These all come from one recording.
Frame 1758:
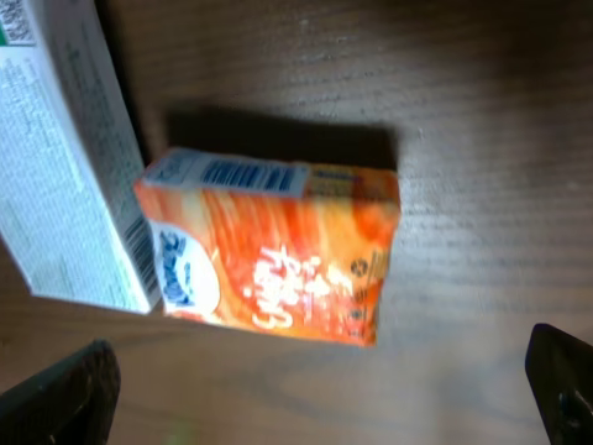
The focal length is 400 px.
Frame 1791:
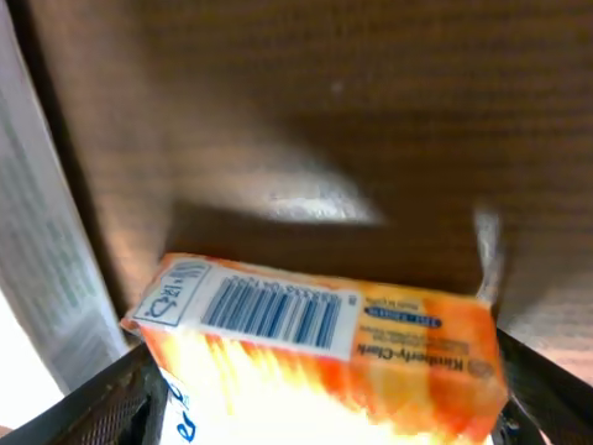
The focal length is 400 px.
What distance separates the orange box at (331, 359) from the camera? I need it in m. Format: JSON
{"estimate_m": 0.067}
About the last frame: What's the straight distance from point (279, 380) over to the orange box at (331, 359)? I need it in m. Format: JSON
{"estimate_m": 0.011}
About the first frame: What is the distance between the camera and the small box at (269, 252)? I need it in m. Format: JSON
{"estimate_m": 0.111}
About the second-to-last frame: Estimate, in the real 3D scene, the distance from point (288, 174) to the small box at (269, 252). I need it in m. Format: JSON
{"estimate_m": 0.022}
